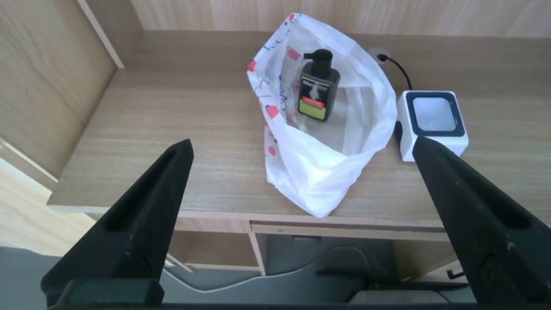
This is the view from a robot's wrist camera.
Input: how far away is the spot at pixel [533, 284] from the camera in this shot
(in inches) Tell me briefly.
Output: Roughly 2.7 inches.
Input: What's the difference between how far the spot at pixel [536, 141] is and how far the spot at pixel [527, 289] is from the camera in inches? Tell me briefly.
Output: By about 17.3 inches.
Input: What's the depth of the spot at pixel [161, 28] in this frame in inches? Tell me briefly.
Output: 26.8 inches.
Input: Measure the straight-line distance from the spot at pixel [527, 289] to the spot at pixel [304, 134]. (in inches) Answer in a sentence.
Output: I get 11.9 inches.
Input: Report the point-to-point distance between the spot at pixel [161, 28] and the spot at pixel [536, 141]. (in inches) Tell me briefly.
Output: About 31.8 inches, straight-line.
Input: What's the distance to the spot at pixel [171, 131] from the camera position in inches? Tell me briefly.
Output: 20.4 inches, roughly.
